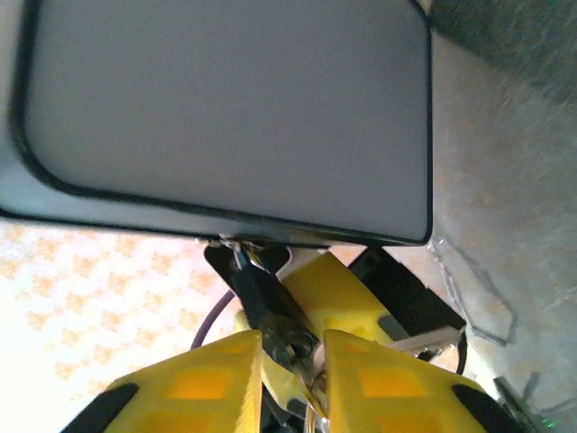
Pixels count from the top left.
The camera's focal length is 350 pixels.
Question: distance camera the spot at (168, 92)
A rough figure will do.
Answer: 0.08 metres

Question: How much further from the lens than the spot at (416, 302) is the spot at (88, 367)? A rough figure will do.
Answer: 0.67 metres

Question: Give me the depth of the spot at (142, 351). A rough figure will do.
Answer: 0.82 metres

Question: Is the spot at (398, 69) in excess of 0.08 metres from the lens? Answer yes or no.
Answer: yes

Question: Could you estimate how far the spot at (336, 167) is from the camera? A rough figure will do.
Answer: 0.12 metres

